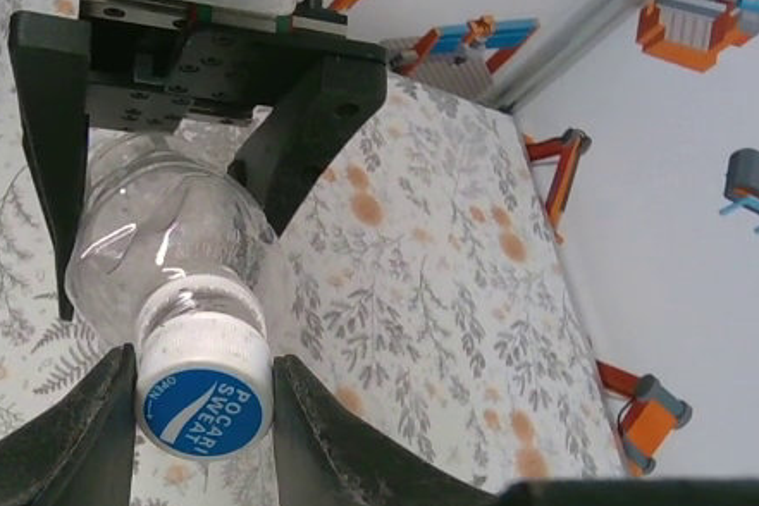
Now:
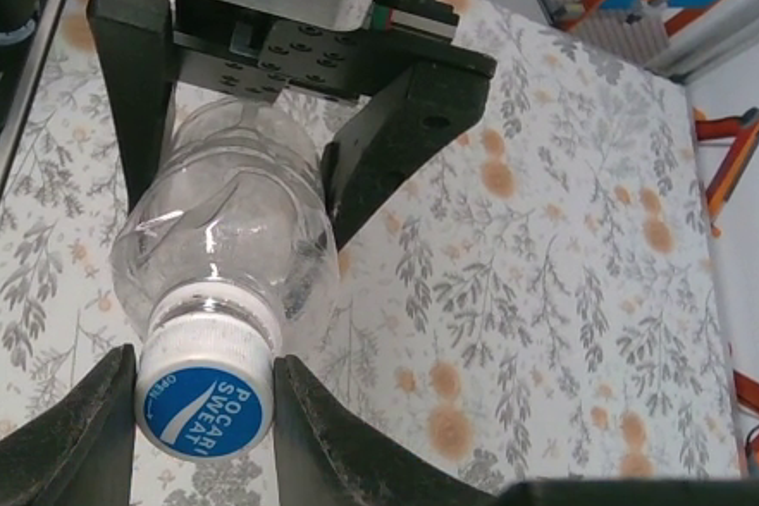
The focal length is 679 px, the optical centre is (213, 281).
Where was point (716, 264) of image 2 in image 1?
[565, 266]
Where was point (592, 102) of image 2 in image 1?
[438, 134]
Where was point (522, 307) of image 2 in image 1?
[407, 325]
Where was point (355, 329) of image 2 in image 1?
hidden
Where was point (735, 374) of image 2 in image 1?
[598, 363]
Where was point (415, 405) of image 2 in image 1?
hidden
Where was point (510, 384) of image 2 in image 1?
[407, 399]
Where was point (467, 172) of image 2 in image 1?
[338, 206]
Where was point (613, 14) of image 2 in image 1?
[442, 57]
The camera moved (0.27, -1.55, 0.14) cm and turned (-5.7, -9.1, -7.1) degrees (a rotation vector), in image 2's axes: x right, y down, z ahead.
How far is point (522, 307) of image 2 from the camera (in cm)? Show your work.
In image 1: (407, 325)
Lens distortion: small
With the camera's turn undone = (407, 325) rotated by (5.7, 9.1, 7.1) degrees = (526, 290)
Shift in y = 290 − 307 = -17 px
Pixels from centre = 290 − 281 = 9 px
Depth = (focal length × move down − pixels from centre × move ahead) ÷ shift = (679 × (-1.55) − 9 × 0.14) ÷ (-17) = (-1052.45 − 1.26) ÷ (-17) = -1053.71 ÷ (-17) = 62.0 cm
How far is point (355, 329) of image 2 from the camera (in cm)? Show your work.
In image 1: hidden, so can't triangulate
Estimated depth ≈ 54.2 cm
